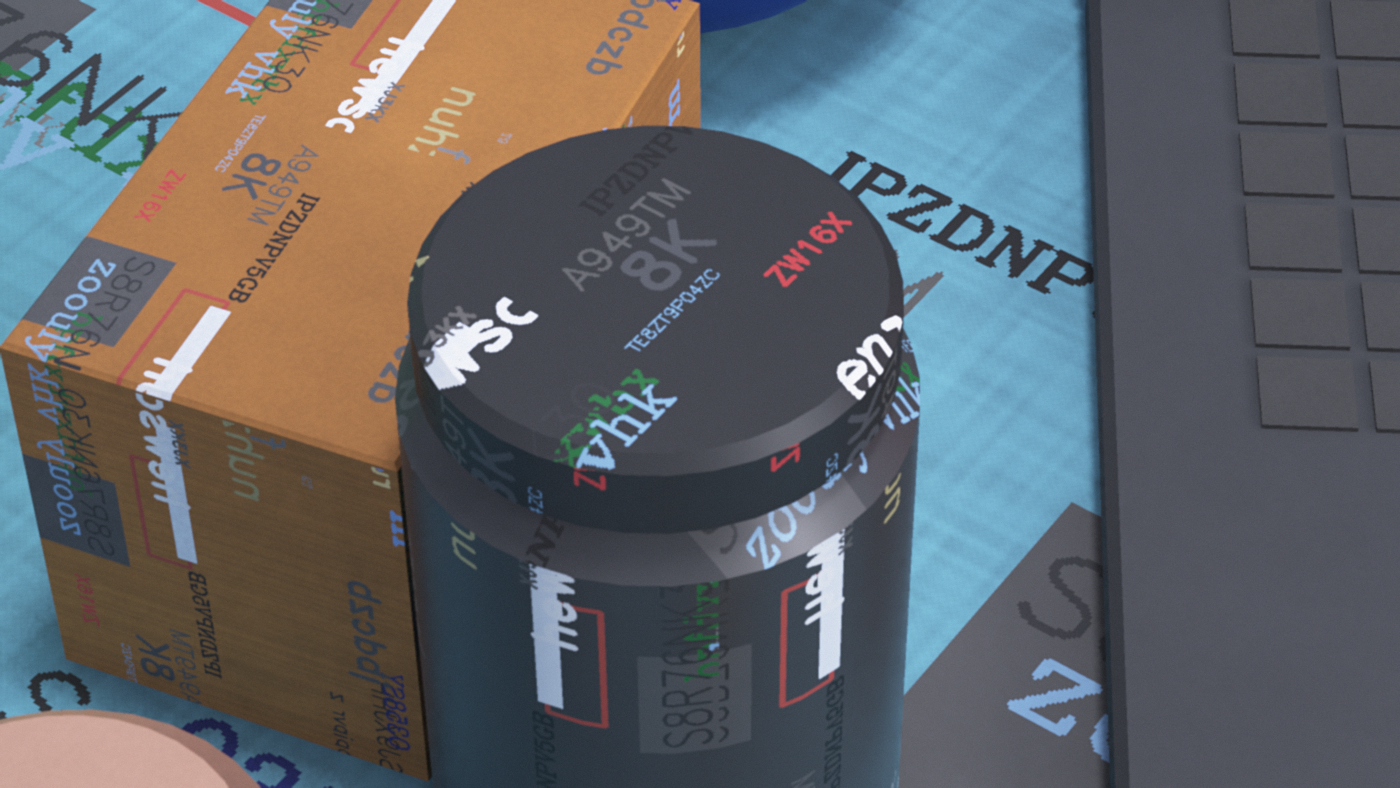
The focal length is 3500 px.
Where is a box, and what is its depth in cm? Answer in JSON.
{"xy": [289, 345], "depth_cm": 51.3}
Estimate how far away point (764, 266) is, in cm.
46.3
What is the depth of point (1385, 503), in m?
0.57
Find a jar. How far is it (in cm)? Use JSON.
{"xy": [660, 471], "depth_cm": 44.0}
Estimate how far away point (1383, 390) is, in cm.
58.9
